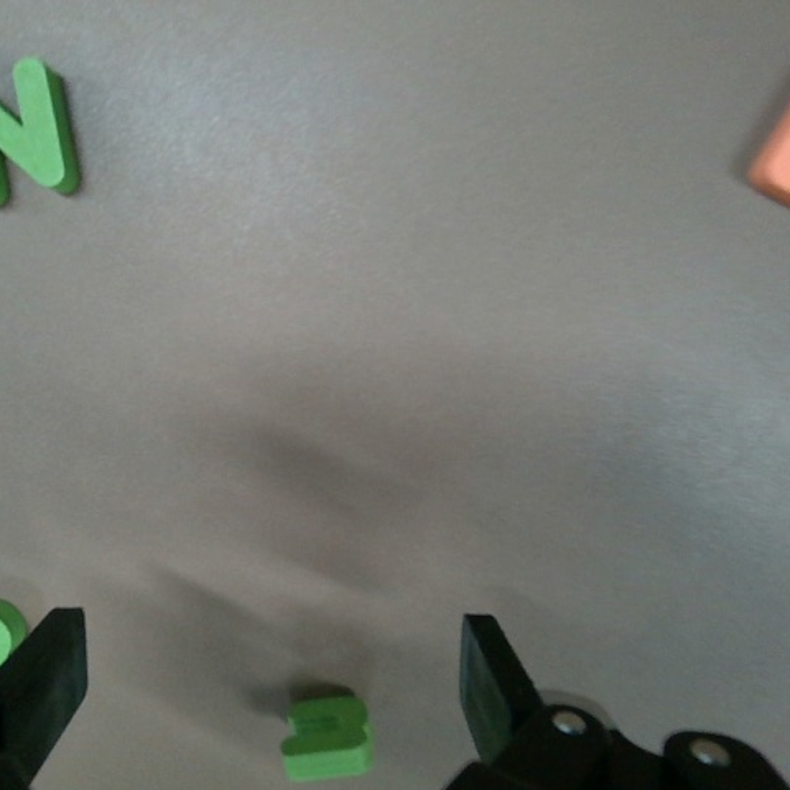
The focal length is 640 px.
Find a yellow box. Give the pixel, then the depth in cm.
The camera can't see the yellow box from here.

